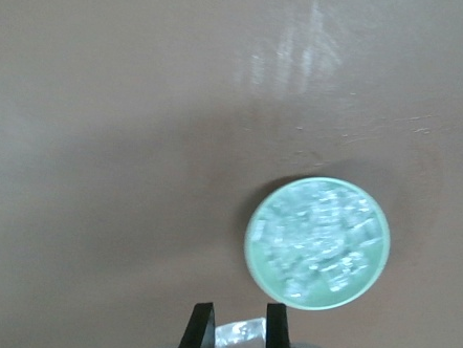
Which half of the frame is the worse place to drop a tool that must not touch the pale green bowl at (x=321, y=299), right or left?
Right.
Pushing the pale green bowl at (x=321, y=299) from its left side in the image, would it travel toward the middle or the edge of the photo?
The edge.
